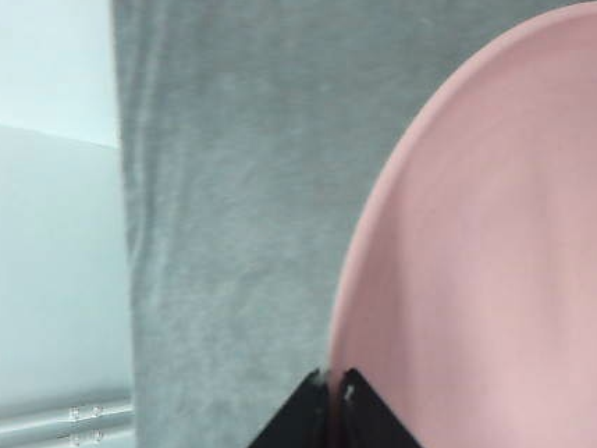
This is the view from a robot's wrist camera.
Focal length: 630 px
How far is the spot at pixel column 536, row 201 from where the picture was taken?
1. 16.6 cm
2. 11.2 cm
1

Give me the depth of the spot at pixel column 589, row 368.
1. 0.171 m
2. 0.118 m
1

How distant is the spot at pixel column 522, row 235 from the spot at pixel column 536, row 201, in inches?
0.4 in

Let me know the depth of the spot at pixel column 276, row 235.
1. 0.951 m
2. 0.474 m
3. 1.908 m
2

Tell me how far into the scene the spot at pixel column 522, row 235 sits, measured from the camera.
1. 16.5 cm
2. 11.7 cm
1

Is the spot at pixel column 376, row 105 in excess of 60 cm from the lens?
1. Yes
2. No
2

